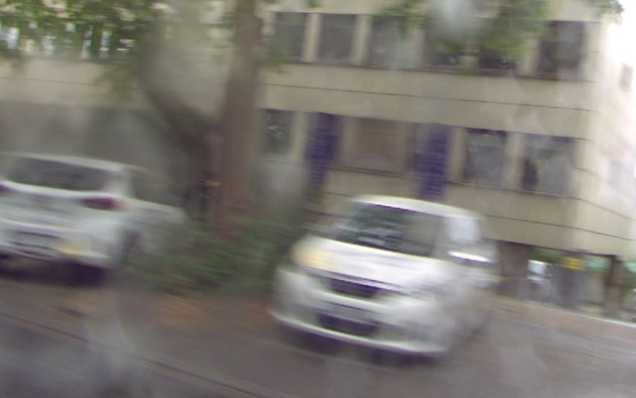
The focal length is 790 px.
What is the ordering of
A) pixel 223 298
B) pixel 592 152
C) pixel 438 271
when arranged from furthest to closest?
pixel 592 152, pixel 223 298, pixel 438 271

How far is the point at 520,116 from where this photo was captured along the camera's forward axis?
65.3ft

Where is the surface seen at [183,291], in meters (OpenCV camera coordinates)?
(-1.37, 0.91, 8.32)

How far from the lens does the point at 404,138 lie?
2143 cm

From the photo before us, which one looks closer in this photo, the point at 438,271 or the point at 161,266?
the point at 438,271

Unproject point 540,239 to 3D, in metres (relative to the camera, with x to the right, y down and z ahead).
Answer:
(5.60, 0.99, 19.42)

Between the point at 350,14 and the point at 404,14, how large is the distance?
6.72 metres

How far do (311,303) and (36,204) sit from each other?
3.63 meters

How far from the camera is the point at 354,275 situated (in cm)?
719

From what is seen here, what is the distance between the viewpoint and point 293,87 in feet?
76.2

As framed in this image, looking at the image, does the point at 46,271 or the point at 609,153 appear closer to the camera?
the point at 46,271

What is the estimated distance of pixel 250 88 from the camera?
9.68 m

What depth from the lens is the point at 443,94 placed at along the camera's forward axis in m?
20.9

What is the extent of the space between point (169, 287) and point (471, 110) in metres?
13.9

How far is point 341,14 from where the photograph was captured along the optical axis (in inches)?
891

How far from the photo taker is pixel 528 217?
19615 mm

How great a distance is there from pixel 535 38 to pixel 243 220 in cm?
958

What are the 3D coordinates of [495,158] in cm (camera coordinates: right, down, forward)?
(542, -118, 2360)

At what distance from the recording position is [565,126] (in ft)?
63.3

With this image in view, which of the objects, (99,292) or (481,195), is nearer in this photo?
(99,292)

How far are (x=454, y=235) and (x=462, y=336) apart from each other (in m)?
1.72

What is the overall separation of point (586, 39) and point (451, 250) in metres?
13.6

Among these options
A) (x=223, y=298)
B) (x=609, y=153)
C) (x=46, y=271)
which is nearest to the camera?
(x=223, y=298)
